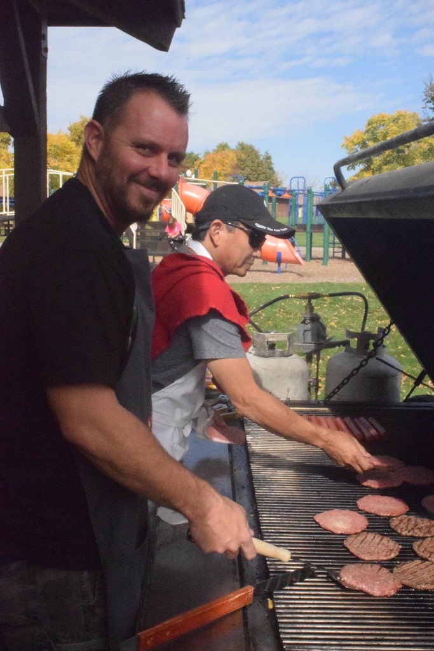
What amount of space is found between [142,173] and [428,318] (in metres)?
2.30

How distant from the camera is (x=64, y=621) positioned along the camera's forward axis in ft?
5.22

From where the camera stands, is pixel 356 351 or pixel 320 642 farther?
pixel 356 351

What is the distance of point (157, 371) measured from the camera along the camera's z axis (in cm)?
250

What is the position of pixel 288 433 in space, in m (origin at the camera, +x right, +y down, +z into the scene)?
(0.32, 0.48, 2.52)

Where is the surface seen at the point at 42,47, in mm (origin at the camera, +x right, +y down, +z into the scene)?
(-1078, -1721, 3512)

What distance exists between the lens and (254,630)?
1658 millimetres

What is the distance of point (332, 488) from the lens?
2711 mm

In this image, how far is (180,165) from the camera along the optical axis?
1.76 meters

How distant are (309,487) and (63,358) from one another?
5.78 feet

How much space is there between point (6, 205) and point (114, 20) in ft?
70.3

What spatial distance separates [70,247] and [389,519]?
185cm

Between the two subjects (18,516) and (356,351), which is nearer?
(18,516)

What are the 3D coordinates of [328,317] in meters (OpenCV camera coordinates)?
(2.13, -0.15, 10.88)

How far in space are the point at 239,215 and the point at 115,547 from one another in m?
1.67

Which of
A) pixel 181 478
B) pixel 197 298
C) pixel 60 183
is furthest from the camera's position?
pixel 60 183

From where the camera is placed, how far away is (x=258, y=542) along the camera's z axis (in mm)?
1854

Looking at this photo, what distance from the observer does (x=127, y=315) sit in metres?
1.44

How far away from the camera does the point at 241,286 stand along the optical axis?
13750 millimetres

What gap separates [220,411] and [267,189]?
17548 mm

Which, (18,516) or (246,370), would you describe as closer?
(18,516)

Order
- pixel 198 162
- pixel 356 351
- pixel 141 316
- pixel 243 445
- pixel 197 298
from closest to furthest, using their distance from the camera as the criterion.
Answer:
pixel 141 316 → pixel 197 298 → pixel 243 445 → pixel 356 351 → pixel 198 162

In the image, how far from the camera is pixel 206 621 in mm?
1637
